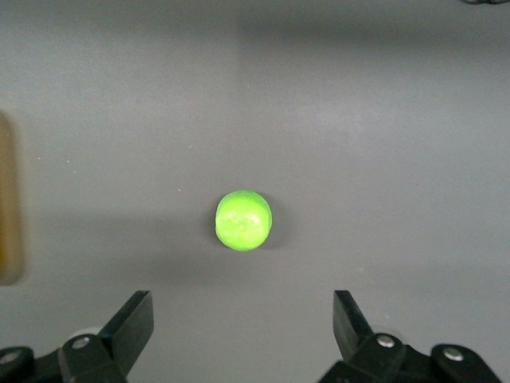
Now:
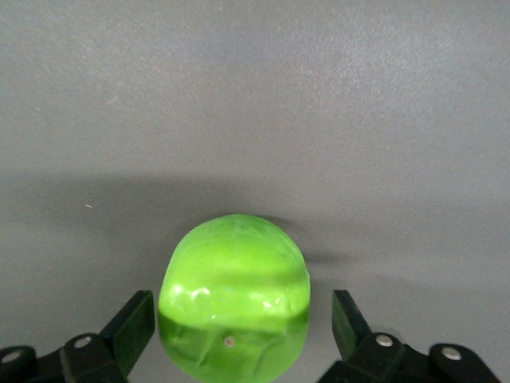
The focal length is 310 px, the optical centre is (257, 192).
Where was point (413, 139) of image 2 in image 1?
[310, 159]
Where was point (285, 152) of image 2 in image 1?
[258, 166]
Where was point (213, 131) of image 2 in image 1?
[229, 158]
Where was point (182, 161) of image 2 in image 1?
[216, 171]
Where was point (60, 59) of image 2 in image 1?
[168, 132]
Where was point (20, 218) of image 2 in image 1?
[149, 197]
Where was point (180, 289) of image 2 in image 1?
[221, 213]
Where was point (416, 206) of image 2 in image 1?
[314, 187]
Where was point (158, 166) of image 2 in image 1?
[207, 173]
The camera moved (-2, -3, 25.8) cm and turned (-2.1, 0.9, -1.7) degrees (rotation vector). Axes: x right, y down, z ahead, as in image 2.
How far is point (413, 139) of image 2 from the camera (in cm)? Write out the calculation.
Same point in image 1: (310, 159)
Lens distortion: small
Corrected for the turn = (310, 159) rotated by (2.1, -0.9, 1.7) degrees = (306, 149)
Parallax in x = 306 - 413 = -107 px
Pixels from centre = 306 - 257 = 49 px
Depth = (focal length × move right - pixels from centre × move ahead) / parallax = (310 × (-2) - 49 × 25.8) / (-107) = (-620 - 1264.2) / (-107) = -1884.2 / (-107) = 17.6 cm
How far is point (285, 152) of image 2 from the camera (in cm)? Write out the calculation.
Same point in image 1: (258, 166)
Lens distortion: small
Corrected for the turn = (258, 166) rotated by (2.1, -0.9, 1.7) degrees = (254, 154)
Parallax in x = 254 - 285 = -31 px
Pixels from centre = 254 - 257 = -3 px
Depth = (focal length × move right - pixels from centre × move ahead) / parallax = (310 × (-2) - (-3) × 25.8) / (-31) = (-620 - (-77.4)) / (-31) = -542.6 / (-31) = 17.5 cm
